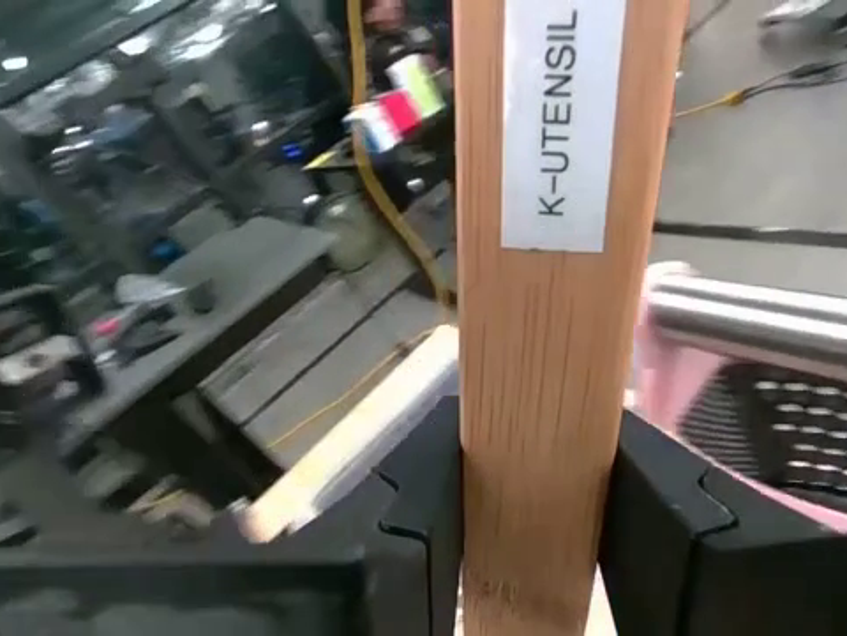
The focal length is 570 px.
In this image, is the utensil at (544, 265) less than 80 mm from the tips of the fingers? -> Yep.
